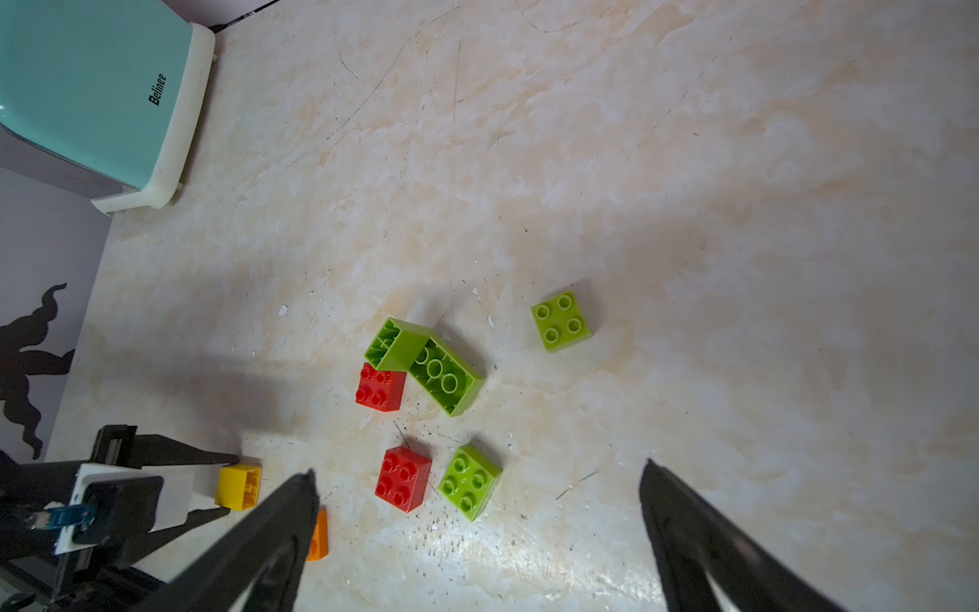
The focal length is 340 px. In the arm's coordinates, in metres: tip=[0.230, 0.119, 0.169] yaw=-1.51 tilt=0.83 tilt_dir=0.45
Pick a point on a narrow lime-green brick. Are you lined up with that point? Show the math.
Narrow lime-green brick: pixel (470, 479)
Going straight down, the gripper lands at: (569, 439)
Gap right in the image ≈ -0.065 m
Gap up in the image ≈ -0.024 m
Image right, in the arm's axes = (cos(yaw), sin(yaw)) = (cos(-1.51), sin(-1.51)) = (0.061, -0.998)
Image up, in the arm's axes = (-sin(yaw), cos(yaw)) = (0.998, 0.061)
Move = gap right × image right + gap up × image up = -0.065 × (0.061, -0.998) + (-0.024) × (0.998, 0.061) = (-0.028, 0.063) m
Target = tip + move = (0.230, 0.119) + (-0.028, 0.063) = (0.202, 0.182) m
Distance to move = √((-0.028)² + 0.063²) = 0.069 m
Lined up (within 0.02 m)? 0.069 ≥ 0.02, so no
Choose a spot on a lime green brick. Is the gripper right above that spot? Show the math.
Lime green brick: pixel (399, 340)
Going straight down, the gripper lands at: (569, 439)
Gap right in the image ≈ -0.102 m
Gap up in the image ≈ 0.060 m
Image right, in the arm's axes = (cos(yaw), sin(yaw)) = (cos(-1.51), sin(-1.51)) = (0.061, -0.998)
Image up, in the arm's axes = (-sin(yaw), cos(yaw)) = (0.998, 0.061)
Move = gap right × image right + gap up × image up = -0.102 × (0.061, -0.998) + 0.060 × (0.998, 0.061) = (0.054, 0.105) m
Target = tip + move = (0.230, 0.119) + (0.054, 0.105) = (0.284, 0.224) m
Distance to move = √(0.054² + 0.105²) = 0.118 m
Lined up (within 0.02 m)? 0.118 ≥ 0.02, so no
